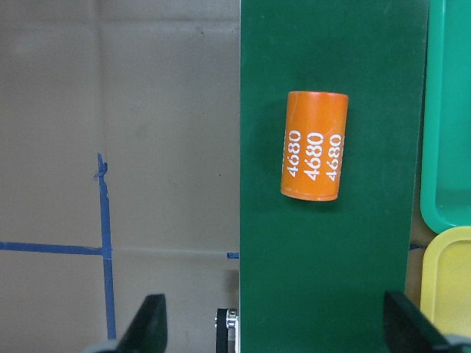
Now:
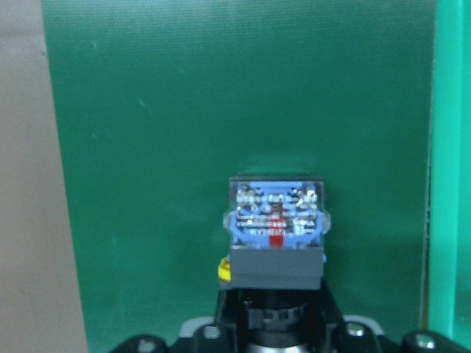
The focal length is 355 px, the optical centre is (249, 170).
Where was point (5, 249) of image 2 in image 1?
[163, 156]
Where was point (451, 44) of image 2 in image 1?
[440, 40]
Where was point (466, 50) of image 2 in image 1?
[450, 45]
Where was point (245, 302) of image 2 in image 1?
on the gripper
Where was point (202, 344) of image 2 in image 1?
on the gripper
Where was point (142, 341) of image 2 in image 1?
on the gripper
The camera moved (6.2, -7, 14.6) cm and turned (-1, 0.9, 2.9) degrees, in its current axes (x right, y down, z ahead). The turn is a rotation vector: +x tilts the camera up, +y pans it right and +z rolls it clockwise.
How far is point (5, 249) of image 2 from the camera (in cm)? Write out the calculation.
Match in image 1: (163, 156)
Lens distortion: small
With the camera's turn undone = (163, 156) rotated by (1, -0.9, -2.9) degrees = (156, 154)
Shift in x = 156 - 5 = 151 px
Pixels from centre = 156 - 249 = -93 px
Depth = (focal length * move right - pixels from centre * move ahead) / shift = (355 * 6.2 - (-93) * 14.6) / 151 = (2201 - (-1357.8)) / 151 = 3558.8 / 151 = 23.6 cm
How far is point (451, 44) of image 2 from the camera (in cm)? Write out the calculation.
Match in image 1: (440, 40)
Lens distortion: small
With the camera's turn undone = (440, 40) rotated by (1, -0.9, -2.9) degrees = (427, 25)
Shift in x = 427 - 451 = -24 px
Pixels from centre = 427 - 249 = 178 px
Depth = (focal length * move right - pixels from centre * move ahead) / shift = (355 * 6.2 - 178 * 14.6) / (-24) = (2201 - 2598.8) / (-24) = -397.8 / (-24) = 16.6 cm
